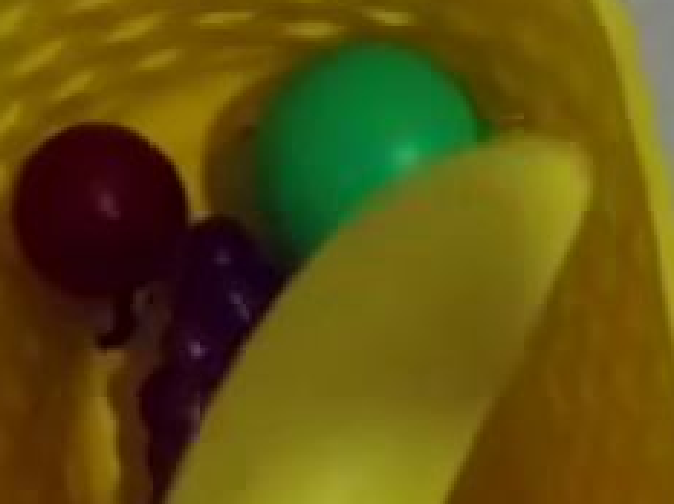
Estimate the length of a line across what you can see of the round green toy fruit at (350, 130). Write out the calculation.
Real size ≈ 5.5 cm
Endpoints: (261, 190), (441, 69)
Size in the image = √((441 - 261)² + (190 - 69)²) = 217 px
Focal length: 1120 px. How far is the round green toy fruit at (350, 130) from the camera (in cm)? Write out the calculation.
Depth = focal length × real size / size in the image = 1120 × 5.5 / 217 = 28.4 cm
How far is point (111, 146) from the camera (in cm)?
27.5
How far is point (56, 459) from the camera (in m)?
0.30
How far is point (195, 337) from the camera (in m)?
0.28
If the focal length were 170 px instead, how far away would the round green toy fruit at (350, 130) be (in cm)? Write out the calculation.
Depth = focal length × real size / size in the image = 170 × 5.5 / 217 = 4.3 cm
